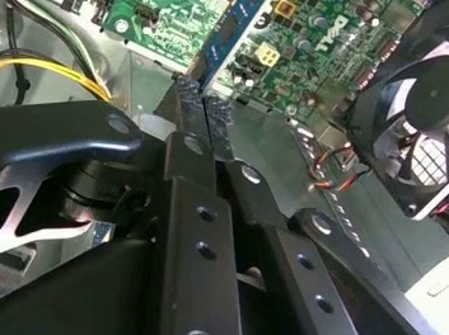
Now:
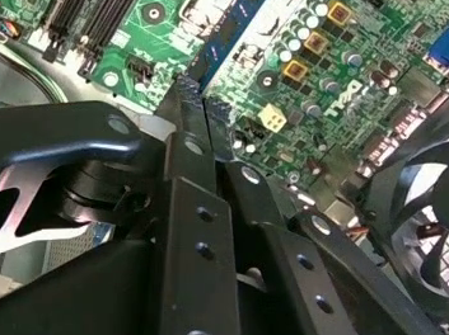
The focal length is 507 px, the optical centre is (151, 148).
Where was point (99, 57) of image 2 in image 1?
[110, 5]
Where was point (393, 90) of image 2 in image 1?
[376, 22]
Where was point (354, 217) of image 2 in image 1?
[345, 141]
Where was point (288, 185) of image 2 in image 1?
[287, 119]
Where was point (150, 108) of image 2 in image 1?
[158, 51]
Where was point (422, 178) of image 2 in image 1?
[400, 95]
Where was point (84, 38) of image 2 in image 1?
out of view
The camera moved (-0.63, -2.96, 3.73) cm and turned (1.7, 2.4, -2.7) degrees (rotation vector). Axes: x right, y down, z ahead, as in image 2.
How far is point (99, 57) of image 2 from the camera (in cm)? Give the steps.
Match in image 1: (110, 5)
Lens distortion: small
With the camera's turn undone = (110, 5) rotated by (-1.7, -2.4, 2.7) degrees = (95, 18)
Disparity in y = 18 - 57 = -39 px
Pixels from centre = 18 - 148 = -130 px
Depth = (focal length * move down - pixels from centre * move ahead) / disparity = (507 * (-2.96) - (-130) * 3.73) / (-39) = (-1500.72 - (-484.9)) / (-39) = -1015.82 / (-39) = 26.0 cm
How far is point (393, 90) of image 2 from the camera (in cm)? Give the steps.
Match in image 1: (376, 22)
Lens distortion: small
With the camera's turn undone = (376, 22) rotated by (-1.7, -2.4, 2.7) degrees = (355, 50)
Disparity in y = 50 - 90 = -40 px
Pixels from centre = 50 - 148 = -98 px
Depth = (focal length * move down - pixels from centre * move ahead) / disparity = (507 * (-2.96) - (-98) * 3.73) / (-40) = (-1500.72 - (-365.54)) / (-40) = -1135.18 / (-40) = 28.4 cm
